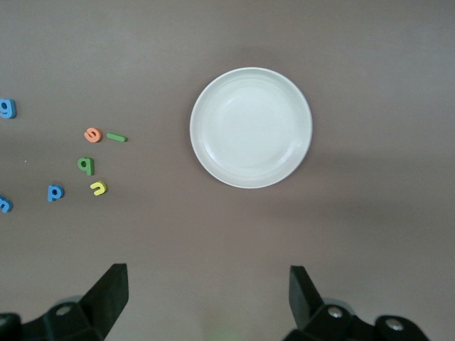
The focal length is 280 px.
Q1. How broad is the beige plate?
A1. The beige plate is roughly 19.8 centimetres across.

